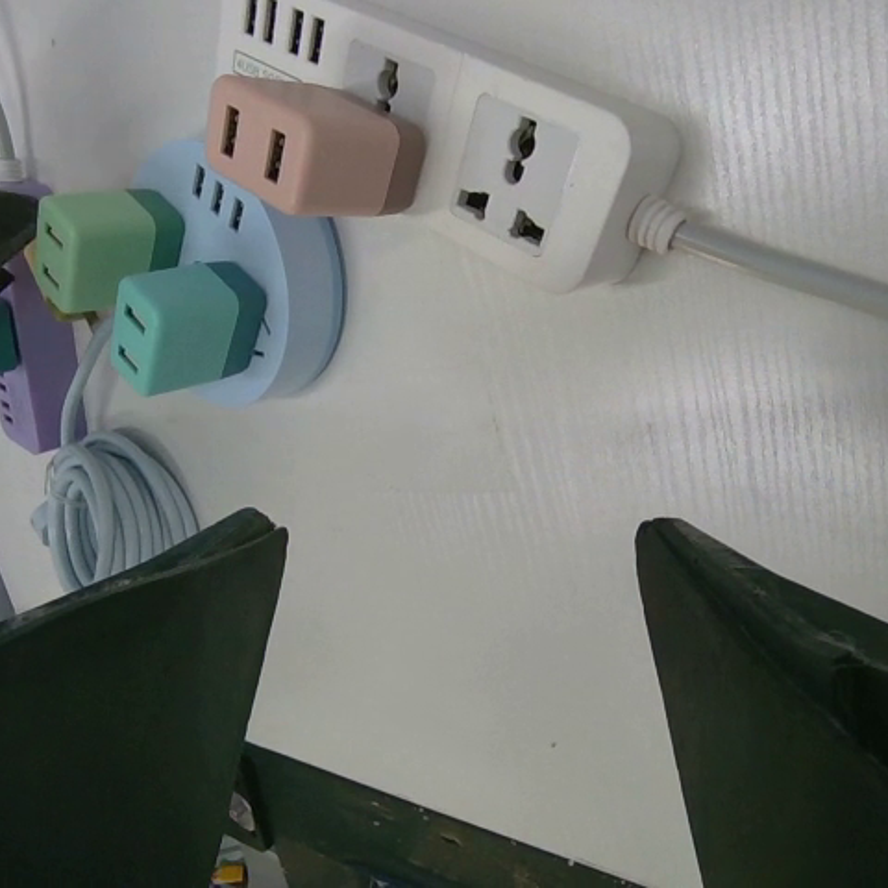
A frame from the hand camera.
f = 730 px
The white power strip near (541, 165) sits 19cm from the camera.
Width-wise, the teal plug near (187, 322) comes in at 5cm.
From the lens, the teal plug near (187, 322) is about 24cm away.
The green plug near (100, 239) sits 26cm from the camera.
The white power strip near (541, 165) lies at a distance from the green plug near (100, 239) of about 17cm.
